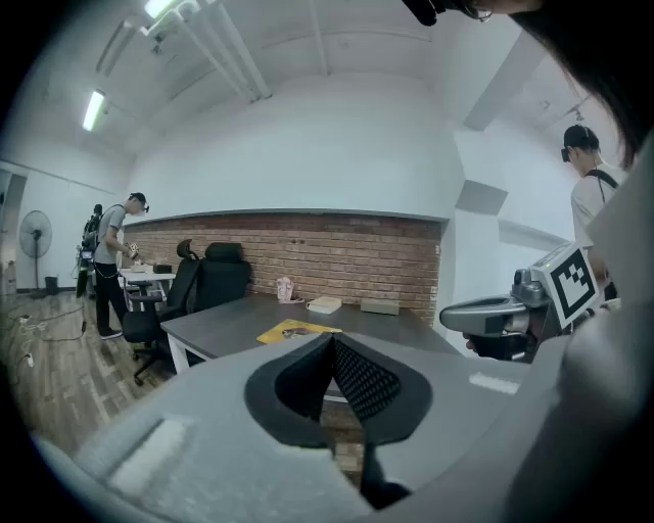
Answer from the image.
lens-to-point at 200,227 distance ... 1.350 m
the point at 209,181 distance from viewpoint ... 1.193 m
camera-to-point at 452,157 distance ... 0.799 m
